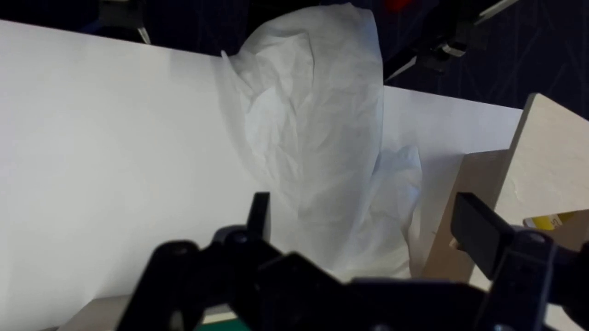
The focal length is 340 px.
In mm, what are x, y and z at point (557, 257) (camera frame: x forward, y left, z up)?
(112, -87, -30)

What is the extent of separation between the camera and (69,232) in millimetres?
240

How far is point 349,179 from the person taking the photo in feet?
0.759

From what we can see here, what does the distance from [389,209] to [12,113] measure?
0.920 feet

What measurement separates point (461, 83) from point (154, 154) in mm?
1178

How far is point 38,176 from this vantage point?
0.237 m

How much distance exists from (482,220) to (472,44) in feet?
0.385

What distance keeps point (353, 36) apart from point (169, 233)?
20.6 centimetres

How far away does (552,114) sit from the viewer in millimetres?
175

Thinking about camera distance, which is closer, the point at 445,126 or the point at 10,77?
the point at 10,77

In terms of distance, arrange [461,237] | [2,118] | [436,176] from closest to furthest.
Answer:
[461,237]
[2,118]
[436,176]

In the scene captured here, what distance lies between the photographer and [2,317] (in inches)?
9.05

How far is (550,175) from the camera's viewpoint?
176 millimetres

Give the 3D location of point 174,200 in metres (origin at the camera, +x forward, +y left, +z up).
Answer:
(0.255, 0.093, -0.025)

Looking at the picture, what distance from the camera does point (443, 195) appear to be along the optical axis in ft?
0.992

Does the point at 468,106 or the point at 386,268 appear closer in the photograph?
the point at 386,268

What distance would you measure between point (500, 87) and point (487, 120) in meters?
1.079

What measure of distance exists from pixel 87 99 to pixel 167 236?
0.380ft

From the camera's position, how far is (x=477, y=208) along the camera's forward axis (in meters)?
0.139

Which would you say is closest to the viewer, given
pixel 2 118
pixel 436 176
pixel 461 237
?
pixel 461 237

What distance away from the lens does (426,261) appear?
11.66 inches

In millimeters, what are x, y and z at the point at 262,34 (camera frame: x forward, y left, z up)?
(262, 26, 103)
